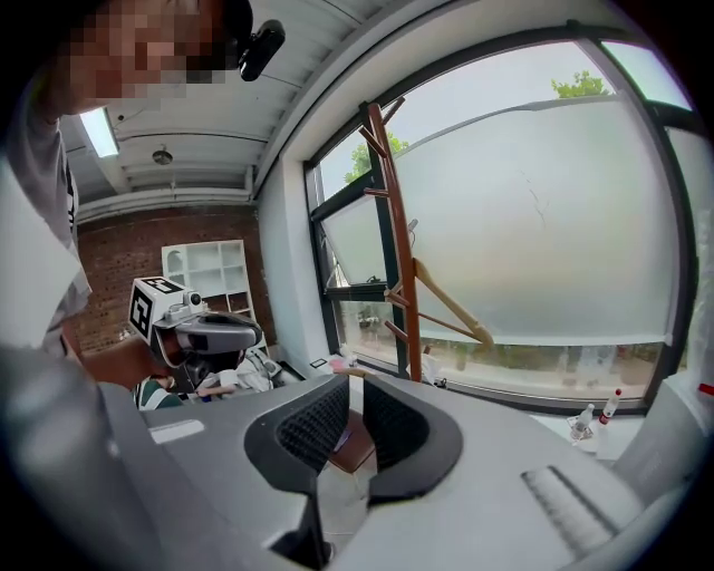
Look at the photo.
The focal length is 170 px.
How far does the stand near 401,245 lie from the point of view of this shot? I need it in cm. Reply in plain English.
The depth is 41.2 cm.
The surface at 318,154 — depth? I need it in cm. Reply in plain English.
Somewhere near 150.2 cm.
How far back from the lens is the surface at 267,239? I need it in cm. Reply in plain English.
Maybe 204.1 cm.
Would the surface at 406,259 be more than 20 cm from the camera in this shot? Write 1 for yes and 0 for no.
1
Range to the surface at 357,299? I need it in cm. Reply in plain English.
140.5 cm.
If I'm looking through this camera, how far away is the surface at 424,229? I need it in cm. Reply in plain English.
Around 96.8 cm.
